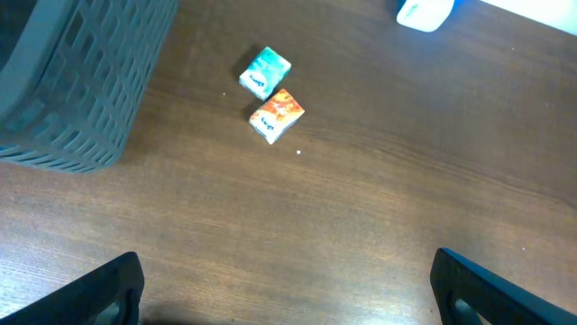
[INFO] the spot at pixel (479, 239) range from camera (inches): 19.9
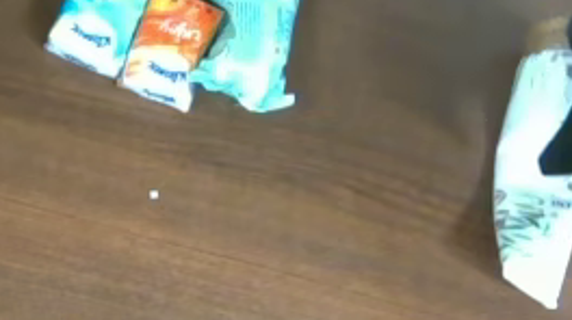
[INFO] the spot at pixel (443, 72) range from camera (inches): 23.4
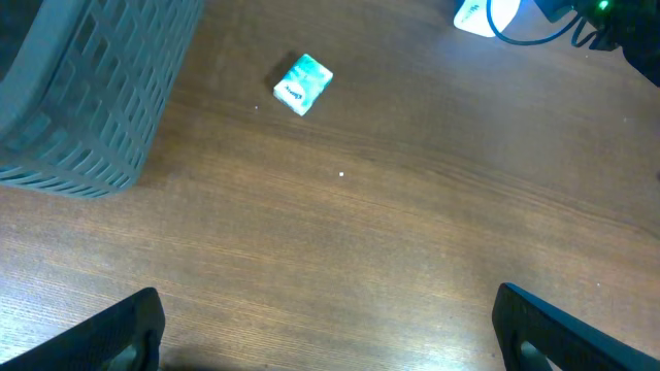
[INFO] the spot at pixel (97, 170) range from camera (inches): 12.2
